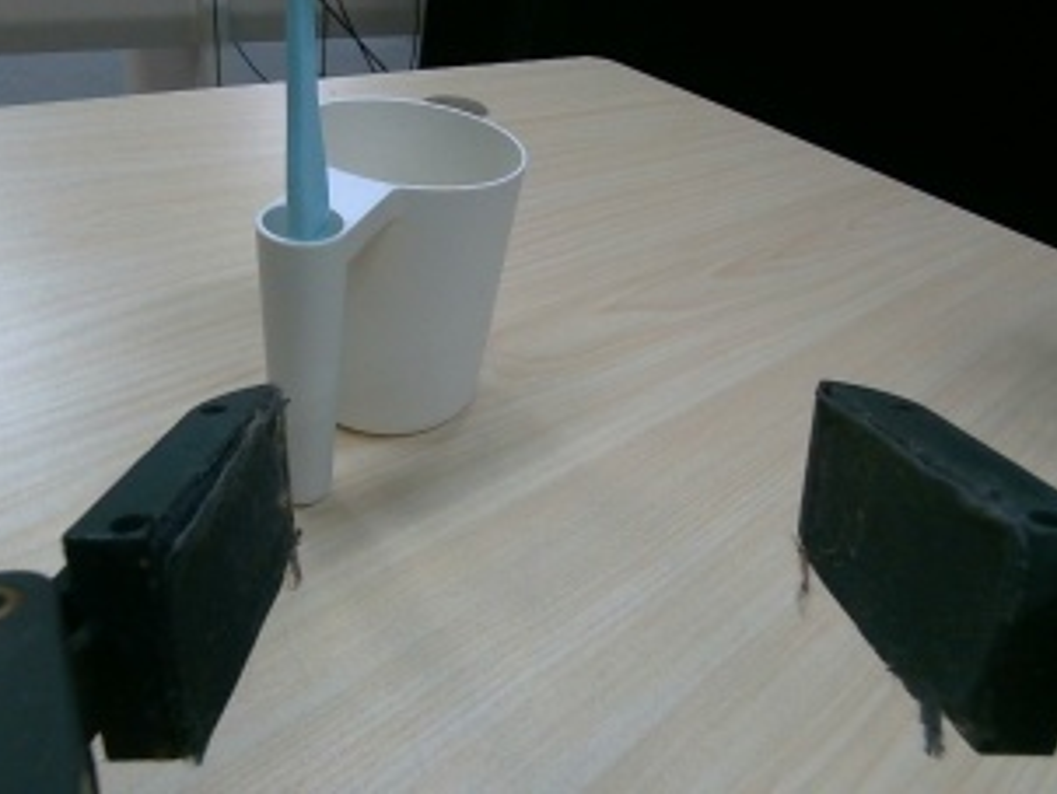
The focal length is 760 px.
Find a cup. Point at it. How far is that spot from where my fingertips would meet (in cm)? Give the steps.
Where the fingertips would meet: at (554, 425), depth ≈ 11.4 cm
Cup: at (379, 295), depth ≈ 23.1 cm
Forward = object depth − fingertip depth = 23.1 − 11.4 = 11.7 cm
Right of the fingertips ≈ -4.3 cm
Down from the fingertips ≈ -3.2 cm
Straight-line distance = √(forward² + right² + down²) = √(11.7² + (-4.3)² + (-3.2)²) = 12.9 cm
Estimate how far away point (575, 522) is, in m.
0.254
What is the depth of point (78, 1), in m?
1.380
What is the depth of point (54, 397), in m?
0.263
